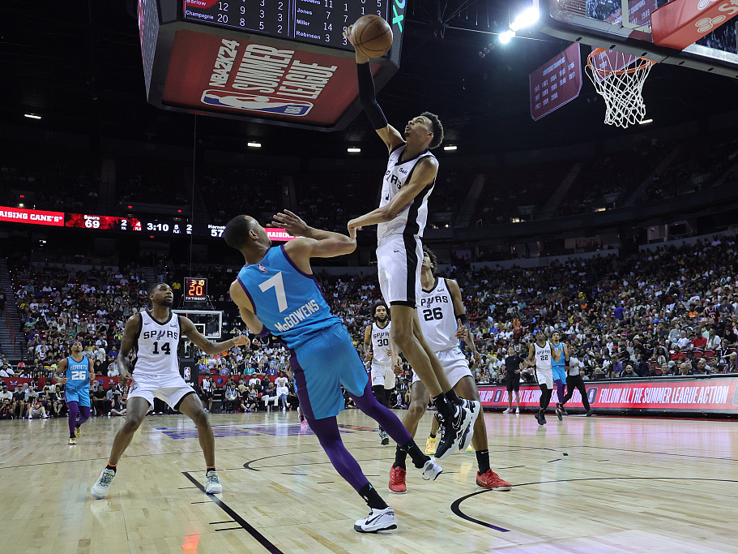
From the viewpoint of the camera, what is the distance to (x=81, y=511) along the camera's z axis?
4729 mm

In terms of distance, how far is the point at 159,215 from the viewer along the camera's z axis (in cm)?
3094

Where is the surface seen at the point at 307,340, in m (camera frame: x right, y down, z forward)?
(-0.38, 0.39, 3.82)

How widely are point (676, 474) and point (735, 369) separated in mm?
9820

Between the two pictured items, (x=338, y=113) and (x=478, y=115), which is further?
(x=478, y=115)

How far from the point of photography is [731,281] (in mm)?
21481

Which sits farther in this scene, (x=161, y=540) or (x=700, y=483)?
(x=700, y=483)

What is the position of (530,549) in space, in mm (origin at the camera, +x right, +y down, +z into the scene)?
(840, 1416, 3161)

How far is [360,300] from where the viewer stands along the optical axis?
32.0 metres

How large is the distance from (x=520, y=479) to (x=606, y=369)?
43.3ft

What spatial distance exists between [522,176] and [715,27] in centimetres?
2766

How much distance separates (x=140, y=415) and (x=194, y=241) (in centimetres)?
2978

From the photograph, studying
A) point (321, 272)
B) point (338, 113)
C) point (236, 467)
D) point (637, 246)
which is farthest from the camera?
point (321, 272)

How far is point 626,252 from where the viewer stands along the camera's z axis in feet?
98.9

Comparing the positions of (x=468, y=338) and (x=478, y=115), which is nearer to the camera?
(x=468, y=338)

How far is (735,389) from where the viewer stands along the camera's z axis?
1275 centimetres

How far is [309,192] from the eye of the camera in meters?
35.7

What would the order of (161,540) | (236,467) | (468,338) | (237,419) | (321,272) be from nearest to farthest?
1. (161,540)
2. (468,338)
3. (236,467)
4. (237,419)
5. (321,272)

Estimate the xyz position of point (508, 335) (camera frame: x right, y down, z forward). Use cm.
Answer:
(582, 243, 2537)

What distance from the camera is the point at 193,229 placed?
93.1ft

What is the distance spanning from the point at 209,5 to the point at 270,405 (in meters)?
16.9

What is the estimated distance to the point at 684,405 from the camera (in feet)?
44.5

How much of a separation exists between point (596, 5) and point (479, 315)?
22.3 meters
